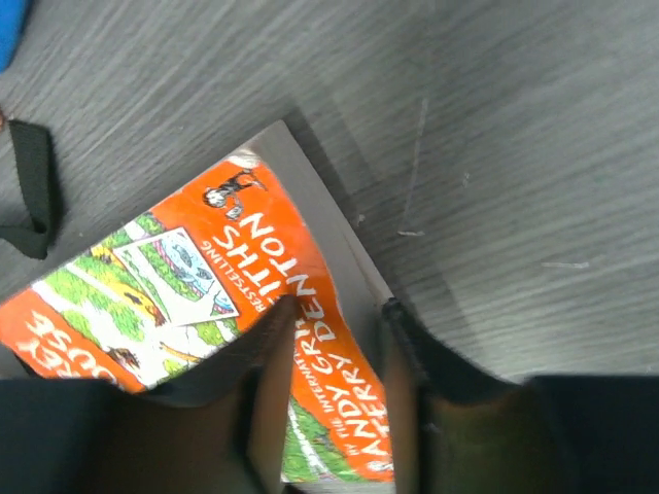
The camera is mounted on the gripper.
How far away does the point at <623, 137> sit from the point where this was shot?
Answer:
about 10.9 cm
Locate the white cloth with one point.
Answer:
This photo doesn't show any white cloth.
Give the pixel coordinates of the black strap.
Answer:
<36, 173>
